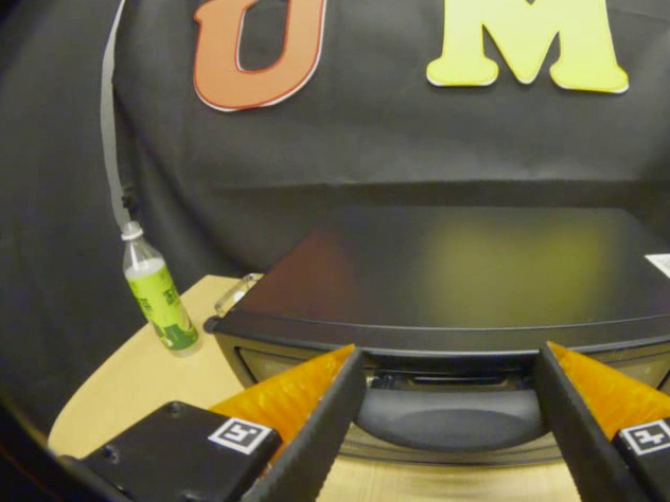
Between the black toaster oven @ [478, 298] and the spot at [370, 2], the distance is 56.4 centimeters.
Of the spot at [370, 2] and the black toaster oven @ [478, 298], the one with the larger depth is the spot at [370, 2].
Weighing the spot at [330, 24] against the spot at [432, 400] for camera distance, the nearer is the spot at [432, 400].
